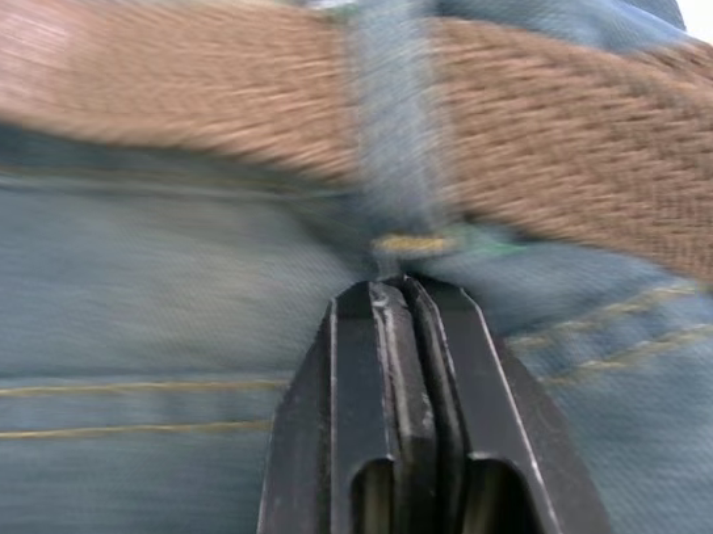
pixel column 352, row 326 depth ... 2.8 in.
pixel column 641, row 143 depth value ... 3.4 in.
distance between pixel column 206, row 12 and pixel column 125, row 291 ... 2.1 in.
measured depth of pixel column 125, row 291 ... 3.8 in.
